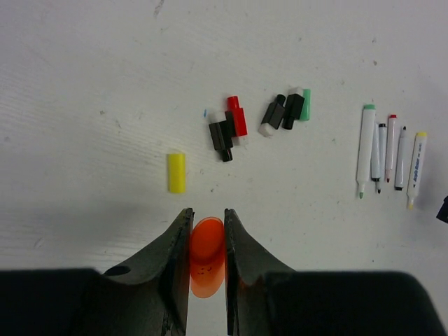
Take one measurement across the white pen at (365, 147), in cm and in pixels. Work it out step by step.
True span ≈ 11.2 cm
Edges: (360, 198), (370, 104)
Span in the image = √((370 - 360)² + (198 - 104)²) = 95 px
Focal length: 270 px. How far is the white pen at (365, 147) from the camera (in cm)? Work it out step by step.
Distance from the camera = focal length · true span / span in the image = 270 · 11.2 / 95 = 31.8 cm
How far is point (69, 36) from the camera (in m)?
0.173
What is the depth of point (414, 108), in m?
0.385
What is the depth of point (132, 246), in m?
0.197
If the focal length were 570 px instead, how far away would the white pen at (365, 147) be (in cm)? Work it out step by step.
Distance from the camera = focal length · true span / span in the image = 570 · 11.2 / 95 = 67.2 cm
